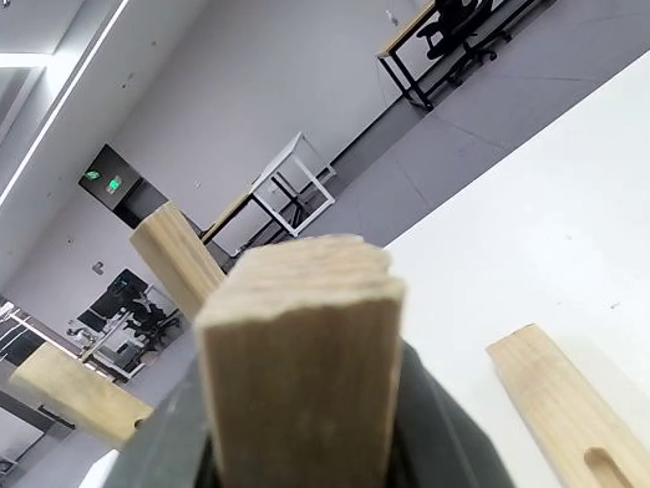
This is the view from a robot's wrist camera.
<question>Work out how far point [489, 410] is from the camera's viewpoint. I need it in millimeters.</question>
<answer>250 mm or so.</answer>
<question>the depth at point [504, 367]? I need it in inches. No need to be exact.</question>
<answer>Somewhere near 10 in.</answer>
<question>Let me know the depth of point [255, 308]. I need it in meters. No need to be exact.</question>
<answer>Approximately 0.06 m.</answer>
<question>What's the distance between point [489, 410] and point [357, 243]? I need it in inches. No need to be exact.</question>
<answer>~9 in</answer>
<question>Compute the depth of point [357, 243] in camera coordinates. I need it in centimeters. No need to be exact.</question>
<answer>Point [357, 243] sits about 8 cm away.</answer>
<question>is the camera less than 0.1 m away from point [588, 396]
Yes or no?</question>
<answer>No</answer>
